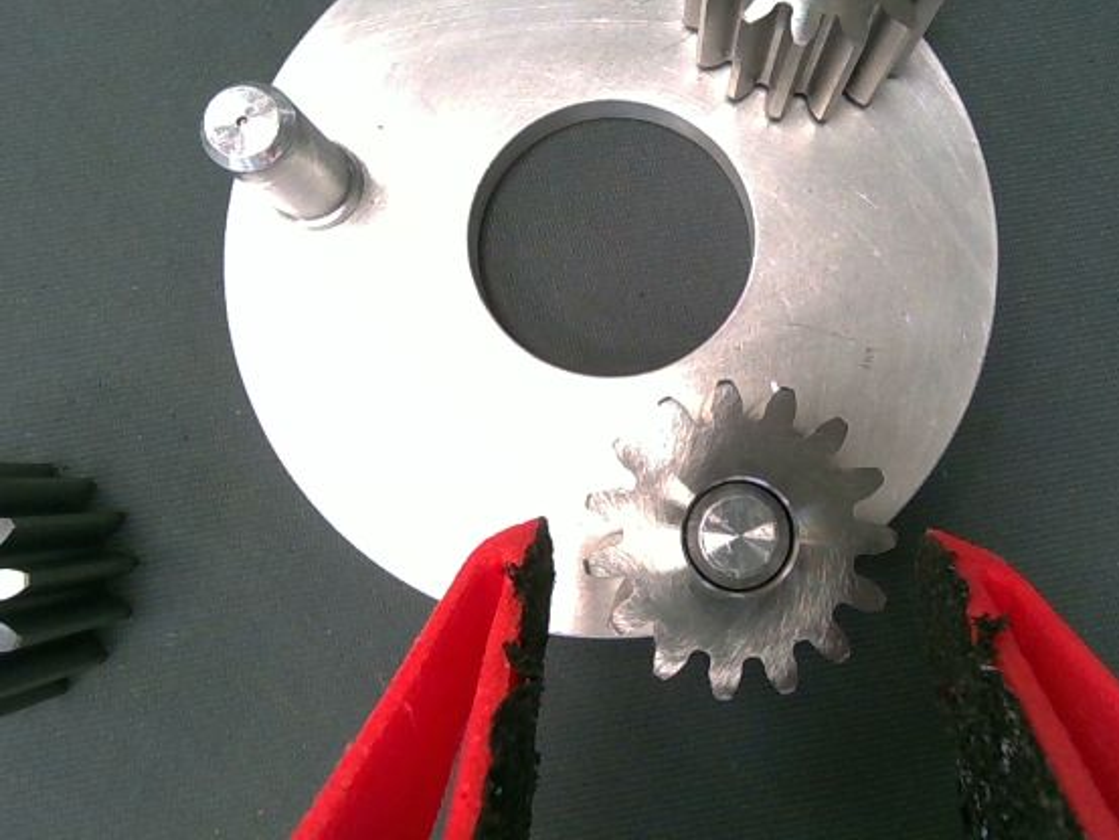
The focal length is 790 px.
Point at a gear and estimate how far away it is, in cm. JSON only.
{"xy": [735, 545], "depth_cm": 10.2}
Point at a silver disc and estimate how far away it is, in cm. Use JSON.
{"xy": [529, 21], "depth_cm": 14.4}
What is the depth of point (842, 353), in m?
0.14
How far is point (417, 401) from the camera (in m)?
0.13
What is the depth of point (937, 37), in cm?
15.1
